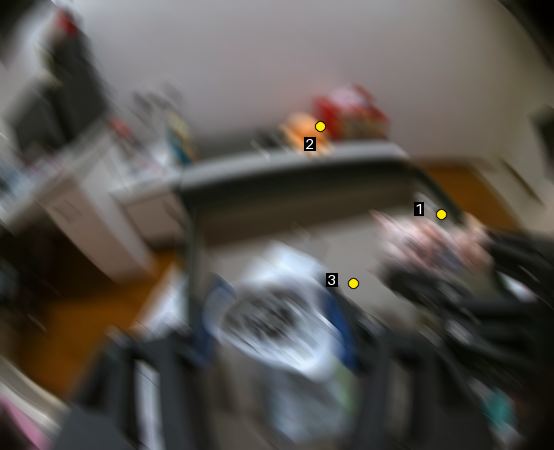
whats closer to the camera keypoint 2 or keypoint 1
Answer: keypoint 1
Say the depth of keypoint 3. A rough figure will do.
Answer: 0.18m
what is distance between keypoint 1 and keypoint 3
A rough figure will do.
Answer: 0.14m
